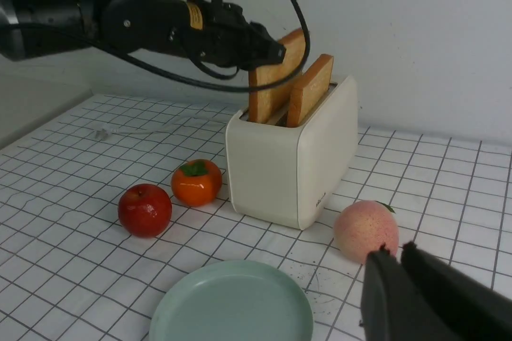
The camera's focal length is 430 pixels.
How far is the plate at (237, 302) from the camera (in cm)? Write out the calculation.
Physical size ≈ 17.7 cm
Opposite edges: (161, 300), (307, 300)
Apparent size = 307 - 161 = 146 px
Depth = focal length · physical size / apparent size = 430 · 17.7 / 146 = 52.1 cm
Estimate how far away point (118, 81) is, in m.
1.205
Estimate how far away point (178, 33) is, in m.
0.437
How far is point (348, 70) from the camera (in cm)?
81.5
